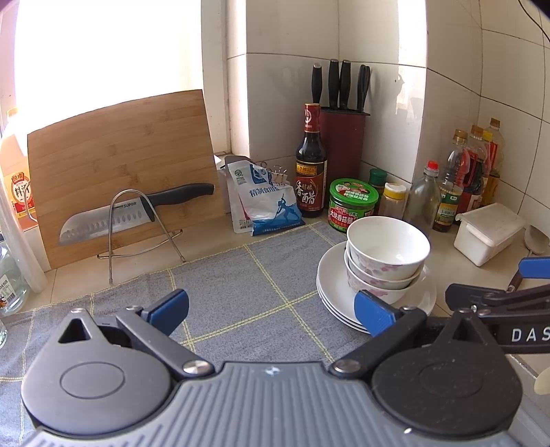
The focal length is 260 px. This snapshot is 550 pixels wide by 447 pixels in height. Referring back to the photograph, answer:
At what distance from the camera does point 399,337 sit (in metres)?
0.071

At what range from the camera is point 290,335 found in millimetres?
313

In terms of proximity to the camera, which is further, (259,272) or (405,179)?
(405,179)

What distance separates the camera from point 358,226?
32.8 centimetres

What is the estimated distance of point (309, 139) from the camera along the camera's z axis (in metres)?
0.486

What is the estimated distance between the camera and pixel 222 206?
0.465 meters

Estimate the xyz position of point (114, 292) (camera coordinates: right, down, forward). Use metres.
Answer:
(-0.266, 0.105, 0.364)

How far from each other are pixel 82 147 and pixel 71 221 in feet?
0.418

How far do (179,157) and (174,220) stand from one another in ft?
0.367

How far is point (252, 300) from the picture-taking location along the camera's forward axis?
367mm

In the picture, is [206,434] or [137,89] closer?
[206,434]

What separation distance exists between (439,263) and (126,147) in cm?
61.4

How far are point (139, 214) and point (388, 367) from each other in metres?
0.424

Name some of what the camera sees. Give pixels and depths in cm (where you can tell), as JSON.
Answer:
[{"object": "bowls", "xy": [387, 254]}, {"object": "salt bag", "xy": [265, 203], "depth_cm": 49.9}, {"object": "bamboo board", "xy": [120, 165], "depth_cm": 37.1}, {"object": "wire rack", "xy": [138, 210]}]

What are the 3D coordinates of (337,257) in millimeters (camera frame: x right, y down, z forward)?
(102, 42, 391)

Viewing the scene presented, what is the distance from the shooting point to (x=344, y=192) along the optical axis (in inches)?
19.31

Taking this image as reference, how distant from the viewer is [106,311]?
0.330 metres
